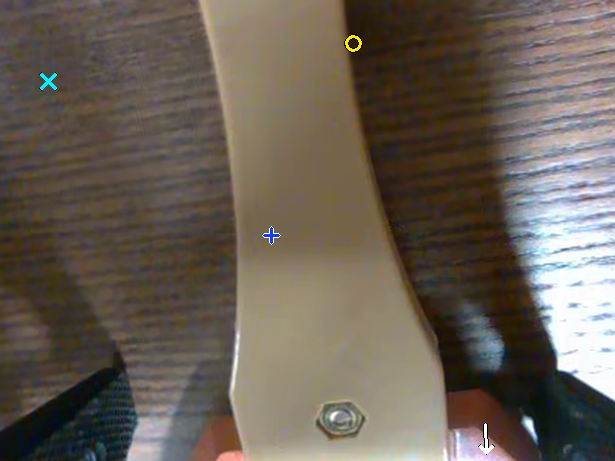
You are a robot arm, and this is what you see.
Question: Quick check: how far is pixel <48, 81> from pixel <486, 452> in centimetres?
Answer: 9.3 cm

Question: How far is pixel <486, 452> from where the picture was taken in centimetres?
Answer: 8.0 cm

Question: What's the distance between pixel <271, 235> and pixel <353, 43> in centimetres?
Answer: 3.3 cm

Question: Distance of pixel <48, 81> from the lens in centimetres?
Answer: 8.1 cm

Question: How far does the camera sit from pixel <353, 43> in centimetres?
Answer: 7.6 cm

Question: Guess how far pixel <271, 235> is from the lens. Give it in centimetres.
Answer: 6.7 cm

